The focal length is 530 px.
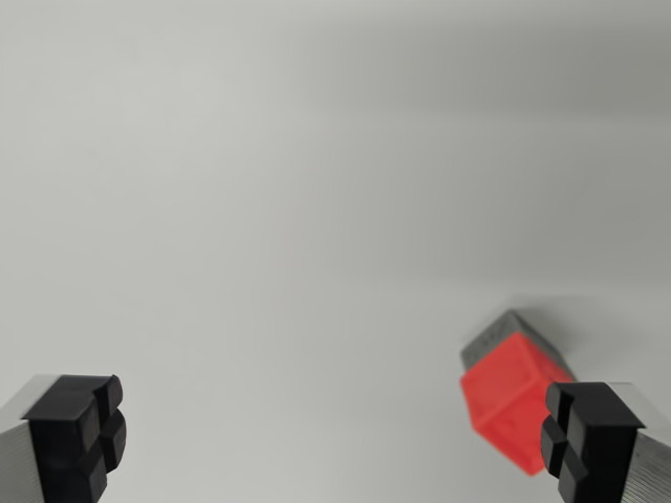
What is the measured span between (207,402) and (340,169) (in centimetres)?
23.6

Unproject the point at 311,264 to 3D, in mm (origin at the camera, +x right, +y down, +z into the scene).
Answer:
(-25, 9, 411)

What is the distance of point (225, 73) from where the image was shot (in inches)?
14.35

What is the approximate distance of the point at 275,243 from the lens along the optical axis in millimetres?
407

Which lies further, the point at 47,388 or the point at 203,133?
the point at 203,133

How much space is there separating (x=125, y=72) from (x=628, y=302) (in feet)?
1.328

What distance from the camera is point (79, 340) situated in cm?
44.3

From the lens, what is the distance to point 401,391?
0.448 meters

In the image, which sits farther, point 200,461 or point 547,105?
point 200,461

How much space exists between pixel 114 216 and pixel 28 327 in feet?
0.425

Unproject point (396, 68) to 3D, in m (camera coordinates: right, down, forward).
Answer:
(0.036, -0.124, 0.358)

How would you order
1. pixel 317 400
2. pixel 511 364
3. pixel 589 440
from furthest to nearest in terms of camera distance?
pixel 317 400 → pixel 511 364 → pixel 589 440

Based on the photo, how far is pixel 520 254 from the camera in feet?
1.314

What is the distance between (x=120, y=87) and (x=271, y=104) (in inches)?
4.14

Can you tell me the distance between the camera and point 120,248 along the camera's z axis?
0.413 meters

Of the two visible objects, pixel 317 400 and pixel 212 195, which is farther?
pixel 317 400

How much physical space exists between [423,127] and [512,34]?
0.080 m

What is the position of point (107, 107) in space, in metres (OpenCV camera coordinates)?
(-0.166, -0.103, 0.376)

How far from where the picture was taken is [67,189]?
0.398 meters

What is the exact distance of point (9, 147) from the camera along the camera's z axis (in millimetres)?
389

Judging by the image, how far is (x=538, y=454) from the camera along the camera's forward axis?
1.101 feet

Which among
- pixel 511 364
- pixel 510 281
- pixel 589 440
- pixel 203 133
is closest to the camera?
pixel 589 440

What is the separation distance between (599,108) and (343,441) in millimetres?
334
